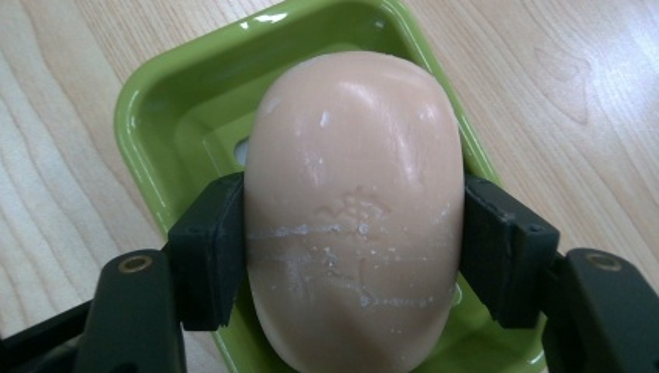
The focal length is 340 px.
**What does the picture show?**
A black gripper's two fingers are on either side of a peach-colored bar of soap above a green dish on a light wood-grain surface.

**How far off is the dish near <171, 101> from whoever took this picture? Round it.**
around 0.10 metres

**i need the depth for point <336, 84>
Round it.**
around 0.08 metres

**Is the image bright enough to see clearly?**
Yes, it is lit well enough to see clearly, with some shiny reflections.

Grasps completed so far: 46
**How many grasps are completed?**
46 grasps

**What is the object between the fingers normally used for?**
It is normally used for washing hands or the body.

